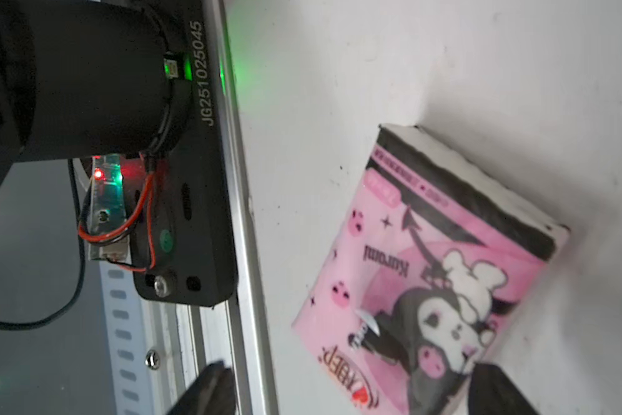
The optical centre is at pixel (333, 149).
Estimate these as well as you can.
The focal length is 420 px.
> State the position of the pink tissue packet relative to the fingertips of the gripper as x, y, z values in m, with the camera axes being x right, y down, z forward.
0.022, -0.018, 0.012
